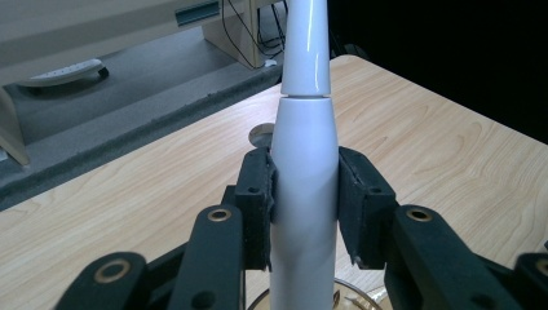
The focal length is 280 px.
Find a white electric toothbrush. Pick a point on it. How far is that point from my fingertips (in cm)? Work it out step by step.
Where the fingertips would meet: pixel (298, 173), depth ≈ 11.4 cm
White electric toothbrush: pixel (305, 145), depth ≈ 8.9 cm
Ahead = object depth - fingertip depth = 8.9 - 11.4 = -2.5 cm
Right of the fingertips ≈ 0.0 cm
Down from the fingertips ≈ -1.1 cm
Total distance = sqrt(ahead^2 + right^2 + down^2) = sqrt((-2.5)^2 + 0.0^2 + (-1.1)^2) = 2.7 cm
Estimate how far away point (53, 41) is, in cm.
101.0
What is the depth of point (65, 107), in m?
1.430
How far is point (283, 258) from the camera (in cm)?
9.7
